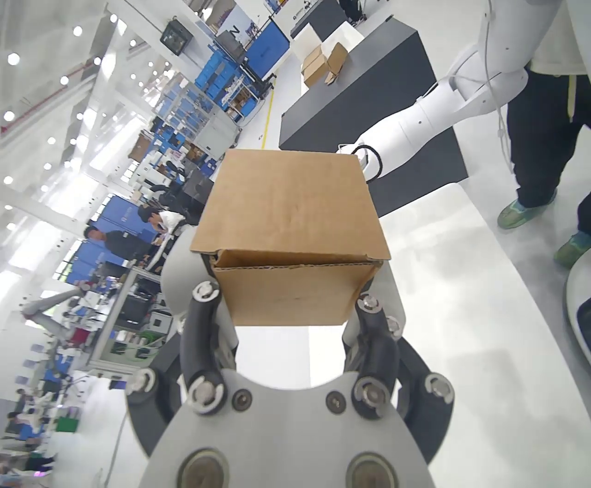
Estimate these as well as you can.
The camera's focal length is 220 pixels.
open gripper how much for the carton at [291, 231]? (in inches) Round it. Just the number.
3
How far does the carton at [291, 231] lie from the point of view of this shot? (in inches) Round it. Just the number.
4
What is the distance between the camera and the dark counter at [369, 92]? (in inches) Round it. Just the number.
37
